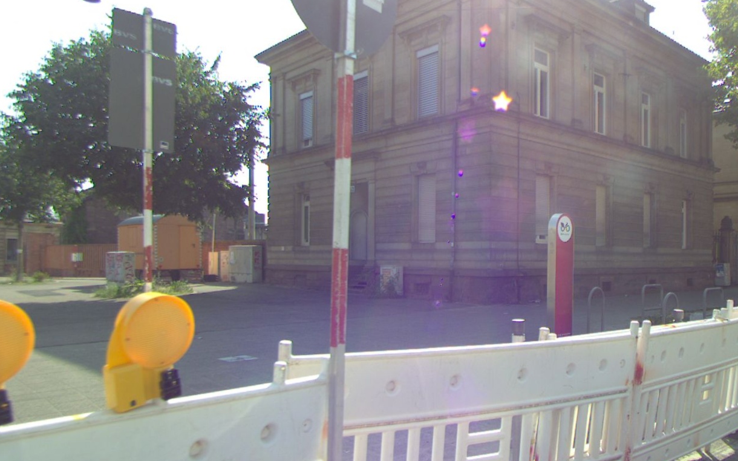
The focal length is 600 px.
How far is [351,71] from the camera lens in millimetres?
2223

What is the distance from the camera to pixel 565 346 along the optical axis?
8913 mm

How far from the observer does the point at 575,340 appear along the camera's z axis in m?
9.58

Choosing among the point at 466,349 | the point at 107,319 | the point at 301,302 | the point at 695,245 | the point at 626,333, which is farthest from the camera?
the point at 695,245

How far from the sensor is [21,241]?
4060cm

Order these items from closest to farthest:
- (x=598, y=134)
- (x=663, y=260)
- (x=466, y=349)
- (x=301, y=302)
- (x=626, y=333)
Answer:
(x=466, y=349)
(x=626, y=333)
(x=301, y=302)
(x=598, y=134)
(x=663, y=260)

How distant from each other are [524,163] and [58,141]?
1353cm

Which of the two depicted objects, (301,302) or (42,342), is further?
(301,302)

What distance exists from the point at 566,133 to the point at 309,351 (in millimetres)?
13488

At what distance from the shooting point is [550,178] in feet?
61.8

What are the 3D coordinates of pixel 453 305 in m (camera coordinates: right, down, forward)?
(2.34, 1.97, 16.19)

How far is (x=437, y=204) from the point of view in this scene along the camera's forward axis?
60.1ft

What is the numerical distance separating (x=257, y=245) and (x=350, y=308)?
12590 mm

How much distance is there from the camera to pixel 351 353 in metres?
8.40

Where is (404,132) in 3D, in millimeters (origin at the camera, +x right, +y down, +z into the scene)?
(1180, -3073, 19681)

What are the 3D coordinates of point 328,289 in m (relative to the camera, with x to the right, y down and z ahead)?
(-1.46, 2.12, 22.54)

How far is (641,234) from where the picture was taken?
21.9 metres

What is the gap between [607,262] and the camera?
2038 cm

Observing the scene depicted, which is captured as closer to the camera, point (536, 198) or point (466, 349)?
point (466, 349)

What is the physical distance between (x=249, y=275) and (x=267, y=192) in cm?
367

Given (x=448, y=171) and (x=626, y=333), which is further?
(x=448, y=171)

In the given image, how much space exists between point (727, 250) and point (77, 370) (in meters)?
29.1

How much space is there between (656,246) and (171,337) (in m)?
19.0
